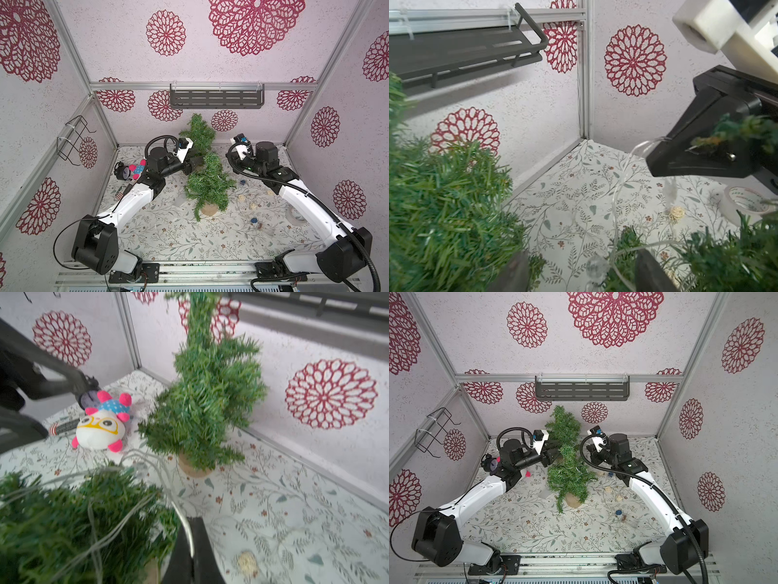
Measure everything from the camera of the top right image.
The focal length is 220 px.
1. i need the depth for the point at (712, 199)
~57.2 cm
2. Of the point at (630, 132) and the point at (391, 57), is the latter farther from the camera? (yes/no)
no
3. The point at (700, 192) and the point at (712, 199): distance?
~3.3 cm
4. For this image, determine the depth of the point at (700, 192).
~59.6 cm
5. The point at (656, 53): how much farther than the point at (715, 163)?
~48.2 cm
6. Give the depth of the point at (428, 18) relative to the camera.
~35.0 cm
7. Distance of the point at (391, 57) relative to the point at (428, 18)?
~10.8 cm
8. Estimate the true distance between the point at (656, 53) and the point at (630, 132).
~27.4 cm
